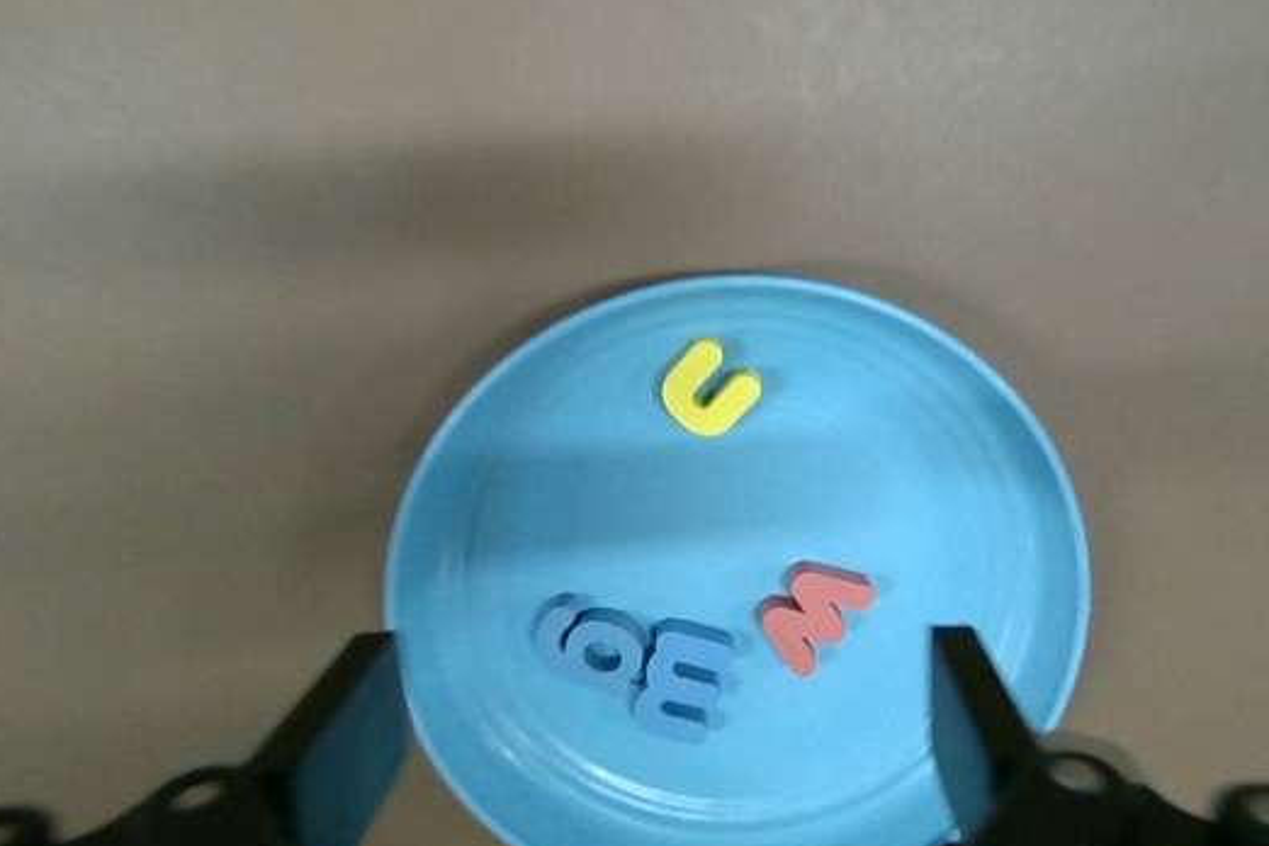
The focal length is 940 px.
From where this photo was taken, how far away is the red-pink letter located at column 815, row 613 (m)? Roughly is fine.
Roughly 0.28 m.

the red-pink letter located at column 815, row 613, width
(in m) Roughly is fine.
Roughly 0.03 m.

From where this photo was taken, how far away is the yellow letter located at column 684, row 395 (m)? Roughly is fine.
Roughly 0.26 m.

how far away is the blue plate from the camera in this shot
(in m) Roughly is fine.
Roughly 0.27 m.

